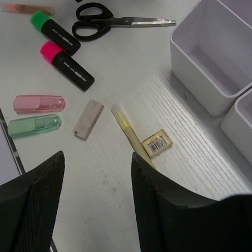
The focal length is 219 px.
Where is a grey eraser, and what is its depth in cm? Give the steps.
Pixel: (89, 119)
Endpoints: (78, 137), (98, 102)
Apparent size = sqrt((98 - 78)^2 + (137 - 102)^2) = 40 px
True size: about 5.5 cm
Depth = focal length * true size / apparent size = 219 * 5.5 / 40 = 30.1 cm
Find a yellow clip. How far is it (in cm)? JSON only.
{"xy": [127, 129], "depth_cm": 28.4}
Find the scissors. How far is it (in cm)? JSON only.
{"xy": [118, 20], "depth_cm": 32.9}
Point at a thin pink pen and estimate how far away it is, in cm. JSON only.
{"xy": [28, 8], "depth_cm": 38.4}
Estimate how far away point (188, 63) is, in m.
0.228
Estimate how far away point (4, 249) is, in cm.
6.6
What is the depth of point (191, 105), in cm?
27.6
